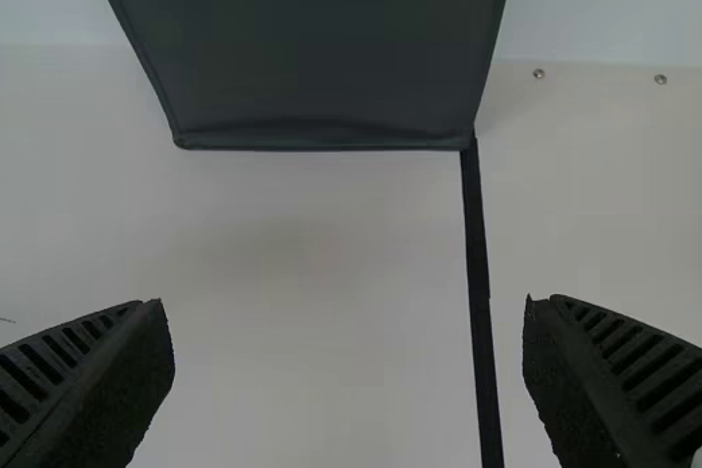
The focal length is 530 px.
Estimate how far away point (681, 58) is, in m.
0.597
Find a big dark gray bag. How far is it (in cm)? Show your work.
Location: (266, 50)
Endpoints: (138, 52), (491, 52)
Apparent size = 491 − 138 = 353 px
Real size ≈ 28.4 cm
Depth = focal length × real size / apparent size = 530 × 28.4 / 353 = 42.6 cm
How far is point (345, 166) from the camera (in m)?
0.524
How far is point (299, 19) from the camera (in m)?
0.387
